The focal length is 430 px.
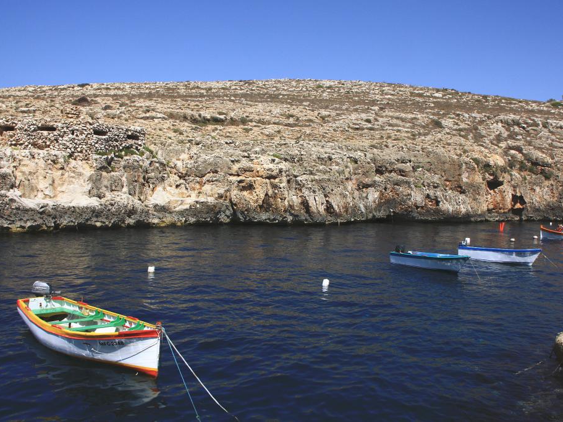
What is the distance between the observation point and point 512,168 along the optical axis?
6400 cm

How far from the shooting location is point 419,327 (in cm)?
2035

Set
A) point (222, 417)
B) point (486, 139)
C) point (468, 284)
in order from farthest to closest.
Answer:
point (486, 139) → point (468, 284) → point (222, 417)

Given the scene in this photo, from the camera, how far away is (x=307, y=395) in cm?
1419

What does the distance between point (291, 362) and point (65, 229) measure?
34.4m

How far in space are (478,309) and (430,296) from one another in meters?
2.98

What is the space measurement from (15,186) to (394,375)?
40.2 m

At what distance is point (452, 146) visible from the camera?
6615 cm

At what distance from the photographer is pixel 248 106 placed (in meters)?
74.5

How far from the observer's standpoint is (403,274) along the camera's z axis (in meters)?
31.1

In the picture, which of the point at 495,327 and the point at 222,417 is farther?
the point at 495,327

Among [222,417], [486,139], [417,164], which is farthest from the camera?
[486,139]

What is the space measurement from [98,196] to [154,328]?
110ft

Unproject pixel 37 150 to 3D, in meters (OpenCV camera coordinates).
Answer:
(-25.16, -6.25, 44.75)

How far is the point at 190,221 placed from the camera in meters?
48.5

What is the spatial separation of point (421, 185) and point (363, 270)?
96.3 ft

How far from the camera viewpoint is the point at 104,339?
1525 cm

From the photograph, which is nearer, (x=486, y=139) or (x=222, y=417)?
(x=222, y=417)

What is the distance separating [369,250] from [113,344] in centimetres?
2678

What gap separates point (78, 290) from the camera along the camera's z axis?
24465 millimetres

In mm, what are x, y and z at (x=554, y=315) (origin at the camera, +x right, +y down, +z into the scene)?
(14141, 5416, 22417)

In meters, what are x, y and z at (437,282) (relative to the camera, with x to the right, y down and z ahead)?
(10.56, 4.86, 29.32)

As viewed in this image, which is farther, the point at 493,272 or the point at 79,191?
the point at 79,191
